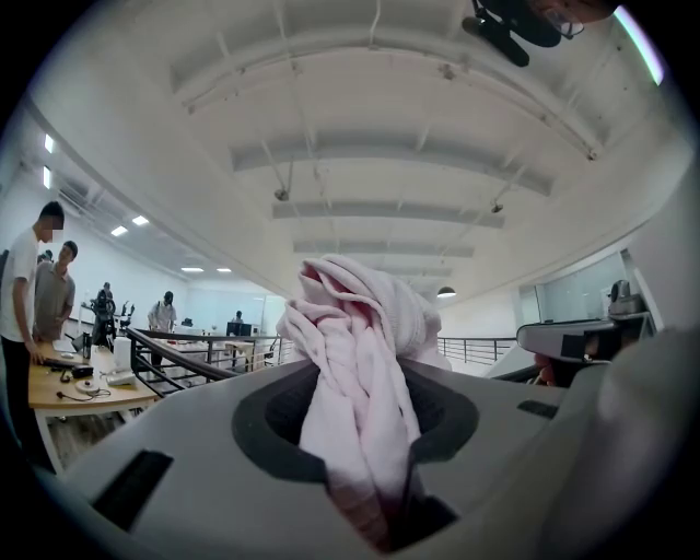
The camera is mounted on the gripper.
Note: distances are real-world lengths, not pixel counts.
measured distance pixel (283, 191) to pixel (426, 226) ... 3.29 metres
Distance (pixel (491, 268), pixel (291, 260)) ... 5.92 metres
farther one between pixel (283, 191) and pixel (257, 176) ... pixel (257, 176)
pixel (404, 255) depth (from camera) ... 4.85 metres
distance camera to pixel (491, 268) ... 3.95 metres
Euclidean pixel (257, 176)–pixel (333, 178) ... 1.31 metres
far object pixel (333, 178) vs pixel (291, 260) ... pixel (291, 260)
